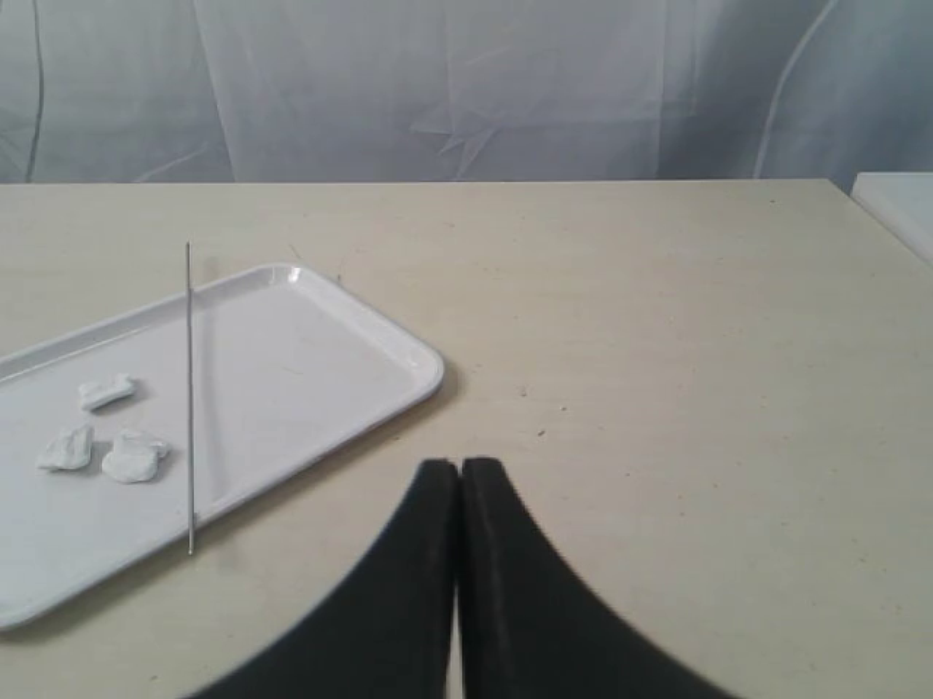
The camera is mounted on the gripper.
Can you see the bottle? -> No.
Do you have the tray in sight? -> Yes.
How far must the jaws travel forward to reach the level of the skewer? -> Approximately 27.1cm.
